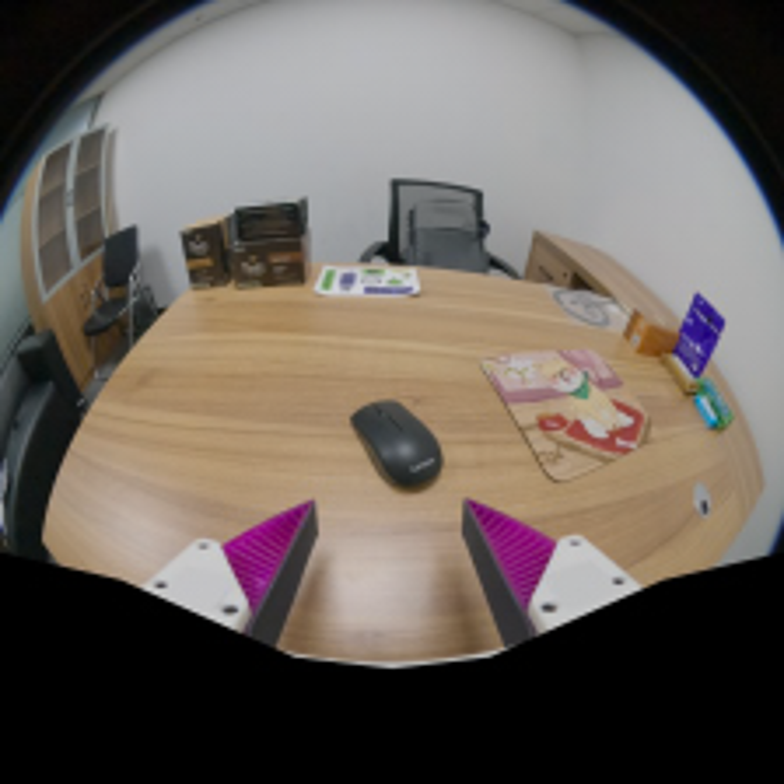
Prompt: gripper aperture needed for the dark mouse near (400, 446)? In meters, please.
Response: approximately 0.057 m

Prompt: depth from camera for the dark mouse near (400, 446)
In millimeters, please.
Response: approximately 272 mm

